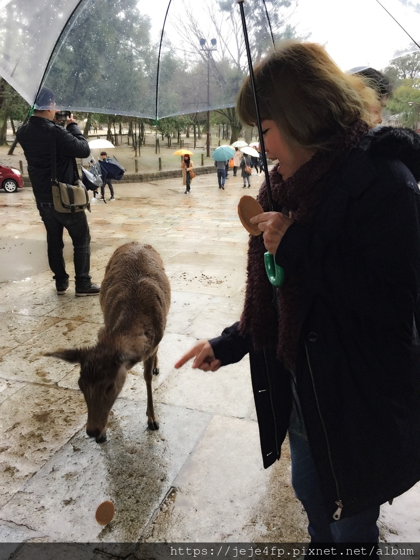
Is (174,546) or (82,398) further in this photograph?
(82,398)

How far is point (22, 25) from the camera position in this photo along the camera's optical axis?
270 cm

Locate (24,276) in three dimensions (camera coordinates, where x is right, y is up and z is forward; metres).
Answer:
(-3.09, 0.06, 6.92)

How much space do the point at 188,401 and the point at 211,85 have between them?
2.54m

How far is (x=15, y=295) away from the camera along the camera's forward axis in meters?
6.11

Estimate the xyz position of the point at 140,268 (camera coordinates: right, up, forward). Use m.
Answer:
(-0.67, 0.11, 4.00)

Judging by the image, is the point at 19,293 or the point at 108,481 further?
the point at 19,293

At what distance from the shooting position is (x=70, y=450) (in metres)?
3.07

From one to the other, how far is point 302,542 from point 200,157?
36672 millimetres

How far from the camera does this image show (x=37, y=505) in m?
2.61

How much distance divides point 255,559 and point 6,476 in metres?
1.75

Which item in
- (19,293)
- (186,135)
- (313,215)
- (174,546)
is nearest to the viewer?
(313,215)

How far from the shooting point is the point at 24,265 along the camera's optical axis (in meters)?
7.48

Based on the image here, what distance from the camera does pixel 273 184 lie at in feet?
5.75

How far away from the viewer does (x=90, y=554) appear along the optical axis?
89.4 inches

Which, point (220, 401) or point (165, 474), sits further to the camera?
point (220, 401)

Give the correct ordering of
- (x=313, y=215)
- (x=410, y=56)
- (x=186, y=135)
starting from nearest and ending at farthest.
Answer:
(x=313, y=215), (x=410, y=56), (x=186, y=135)

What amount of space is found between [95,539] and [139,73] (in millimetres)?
3152

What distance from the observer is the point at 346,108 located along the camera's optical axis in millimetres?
1411

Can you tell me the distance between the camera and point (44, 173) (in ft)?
18.8

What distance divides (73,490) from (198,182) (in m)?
22.7

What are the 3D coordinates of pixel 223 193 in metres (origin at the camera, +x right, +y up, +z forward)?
(0.64, 3.95, 19.00)

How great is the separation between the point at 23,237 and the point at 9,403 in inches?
267
